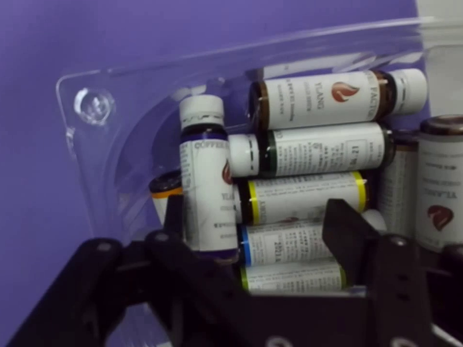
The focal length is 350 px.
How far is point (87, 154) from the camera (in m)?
0.19
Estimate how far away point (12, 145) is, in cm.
19.2
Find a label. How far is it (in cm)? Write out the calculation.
Location: (326, 99)
Edge pixels: (269, 104), (379, 95)
Span in the image = sqrt((379 - 269)^2 + (104 - 95)^2) = 110 px
True span: about 4.9 cm
Depth = focal length * true span / span in the image = 350 * 4.9 / 110 = 15.6 cm
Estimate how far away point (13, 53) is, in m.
0.18
